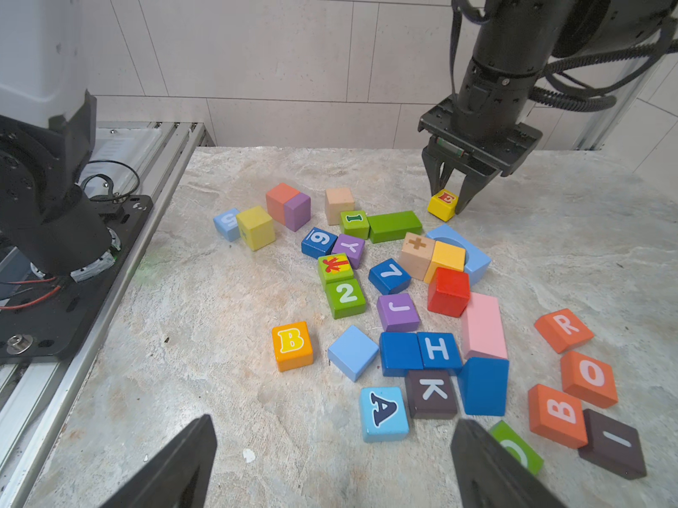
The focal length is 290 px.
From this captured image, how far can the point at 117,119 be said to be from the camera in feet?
1.744

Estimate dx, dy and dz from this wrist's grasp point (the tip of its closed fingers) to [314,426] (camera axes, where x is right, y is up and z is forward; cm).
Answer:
(-1.7, -6.3, 11.1)

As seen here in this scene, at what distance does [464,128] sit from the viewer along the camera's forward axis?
0.286 meters

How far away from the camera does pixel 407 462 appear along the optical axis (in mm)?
191

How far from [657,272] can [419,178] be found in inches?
11.54

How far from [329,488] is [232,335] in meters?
0.137

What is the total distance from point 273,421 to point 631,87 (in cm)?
69.4

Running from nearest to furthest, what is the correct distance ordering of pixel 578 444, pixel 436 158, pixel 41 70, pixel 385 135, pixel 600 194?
pixel 41 70, pixel 578 444, pixel 436 158, pixel 600 194, pixel 385 135

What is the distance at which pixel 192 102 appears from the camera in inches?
20.66

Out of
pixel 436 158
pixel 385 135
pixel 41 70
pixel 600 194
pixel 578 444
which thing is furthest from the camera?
pixel 385 135

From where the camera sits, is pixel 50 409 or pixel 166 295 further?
pixel 166 295

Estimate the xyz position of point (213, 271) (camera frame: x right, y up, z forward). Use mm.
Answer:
(-134, -18, 301)

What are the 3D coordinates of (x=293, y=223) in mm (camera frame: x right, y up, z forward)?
(-55, 33, 342)

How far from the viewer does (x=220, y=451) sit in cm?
18.9

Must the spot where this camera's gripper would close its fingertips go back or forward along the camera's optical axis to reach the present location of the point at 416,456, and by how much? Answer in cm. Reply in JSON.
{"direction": "forward", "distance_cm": 10.2}

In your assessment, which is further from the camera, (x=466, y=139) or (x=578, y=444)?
(x=466, y=139)

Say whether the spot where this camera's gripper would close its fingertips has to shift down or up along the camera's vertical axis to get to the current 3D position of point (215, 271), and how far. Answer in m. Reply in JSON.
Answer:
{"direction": "up", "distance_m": 0.038}

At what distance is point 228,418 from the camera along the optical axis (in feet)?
0.667

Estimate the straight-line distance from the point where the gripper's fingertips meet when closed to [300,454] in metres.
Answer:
0.125

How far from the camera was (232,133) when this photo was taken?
1.846 feet

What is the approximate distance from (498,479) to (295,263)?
0.262m

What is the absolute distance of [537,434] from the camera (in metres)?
0.206

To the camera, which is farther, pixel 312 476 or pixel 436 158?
pixel 436 158

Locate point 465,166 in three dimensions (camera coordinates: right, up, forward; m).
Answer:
(0.129, 0.082, 0.298)

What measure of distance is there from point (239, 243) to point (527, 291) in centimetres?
31.9

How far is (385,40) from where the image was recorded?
0.482 meters

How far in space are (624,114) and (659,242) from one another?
25.5 cm
